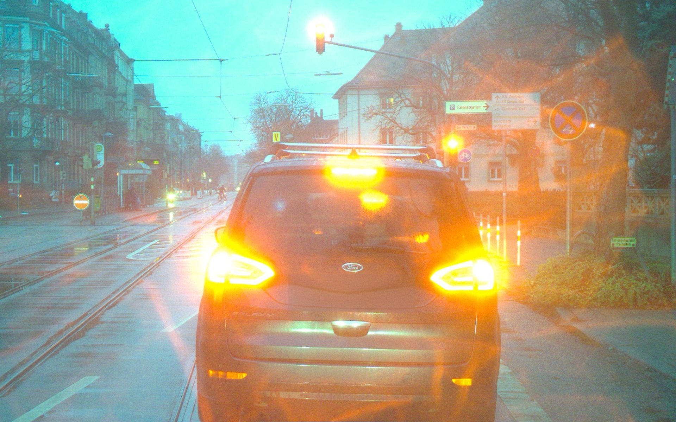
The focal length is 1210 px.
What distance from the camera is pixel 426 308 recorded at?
6672 mm

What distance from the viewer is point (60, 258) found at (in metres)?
48.2

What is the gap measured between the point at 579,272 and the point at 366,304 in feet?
33.4

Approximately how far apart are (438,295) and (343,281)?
53 cm

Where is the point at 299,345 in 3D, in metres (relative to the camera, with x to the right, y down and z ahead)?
(-0.20, 0.76, 6.68)

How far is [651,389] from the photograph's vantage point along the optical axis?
387 inches

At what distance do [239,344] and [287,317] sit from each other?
321 mm

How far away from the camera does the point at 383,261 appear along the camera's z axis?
6.70 meters

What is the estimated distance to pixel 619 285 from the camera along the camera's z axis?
624 inches

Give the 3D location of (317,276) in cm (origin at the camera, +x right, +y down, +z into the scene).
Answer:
(-10, 39, 673)

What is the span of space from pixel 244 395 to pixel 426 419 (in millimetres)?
1013

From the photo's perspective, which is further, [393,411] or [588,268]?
[588,268]

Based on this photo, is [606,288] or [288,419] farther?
[606,288]

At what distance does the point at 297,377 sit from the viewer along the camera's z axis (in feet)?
21.7

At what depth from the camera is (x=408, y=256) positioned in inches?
265

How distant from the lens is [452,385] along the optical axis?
6.66 meters

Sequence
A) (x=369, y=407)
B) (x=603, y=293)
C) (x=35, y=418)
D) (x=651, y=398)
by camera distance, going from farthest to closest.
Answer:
1. (x=603, y=293)
2. (x=651, y=398)
3. (x=35, y=418)
4. (x=369, y=407)

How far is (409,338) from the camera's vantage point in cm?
667

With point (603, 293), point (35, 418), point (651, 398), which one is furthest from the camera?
point (603, 293)

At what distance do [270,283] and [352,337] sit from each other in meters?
0.55

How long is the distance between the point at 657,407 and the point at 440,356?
296 cm

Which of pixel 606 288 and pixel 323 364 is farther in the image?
pixel 606 288

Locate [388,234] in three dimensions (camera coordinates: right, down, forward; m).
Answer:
(0.30, 0.16, 6.76)
